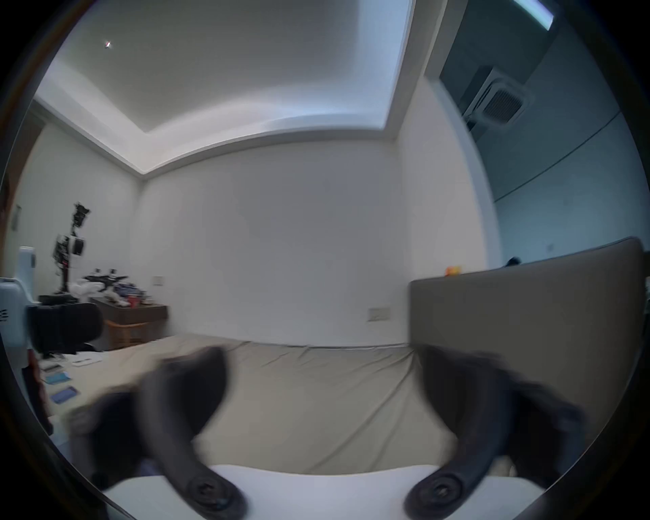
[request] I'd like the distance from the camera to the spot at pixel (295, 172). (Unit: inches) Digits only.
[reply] 66.0
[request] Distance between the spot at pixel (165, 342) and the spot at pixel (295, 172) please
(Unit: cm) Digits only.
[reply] 186.3
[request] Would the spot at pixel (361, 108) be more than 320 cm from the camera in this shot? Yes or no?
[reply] no
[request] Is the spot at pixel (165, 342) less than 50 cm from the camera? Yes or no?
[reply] no
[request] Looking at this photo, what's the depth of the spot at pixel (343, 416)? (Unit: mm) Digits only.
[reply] 579
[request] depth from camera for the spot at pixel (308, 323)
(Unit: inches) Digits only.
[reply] 56.0
